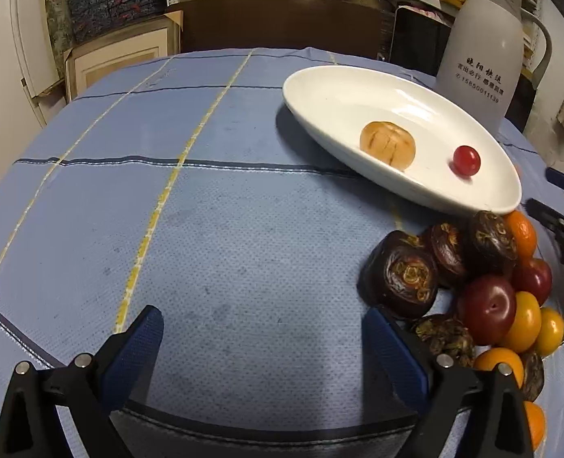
**Depth difference? the white plate near (332, 94) vs. the pale yellow fruit near (387, 139).
Options: 10.3 cm | 22.0 cm | 4.8 cm**
10.3 cm

**Depth difference? the small red tomato near (466, 161) vs. the blue checked cloth near (186, 216).
Options: 2.4 cm | 4.8 cm**
2.4 cm

**Depth difference? point (326, 227) vs. point (223, 445).
Options: 16.9 cm | 11.1 cm | 4.8 cm | 7.3 cm**
7.3 cm

**Depth difference? point (318, 30) vs. point (136, 427).
Options: 70.5 cm | 47.0 cm | 31.4 cm | 105.8 cm**
70.5 cm

**Depth difference? point (357, 201) vs. point (415, 274).
Options: 8.0 cm | 16.7 cm | 5.5 cm | 11.6 cm**
5.5 cm

**Give the depth of point (426, 273) relative to the camera.
Options: 29.6 cm | 10.8 cm | 49.1 cm | 17.8 cm**
10.8 cm

**how far is it the blue checked cloth near (186, 216) to the small red tomato near (466, 161)
Options: 48.3 cm | 23.1 cm | 16.0 cm | 33.4 cm**
23.1 cm

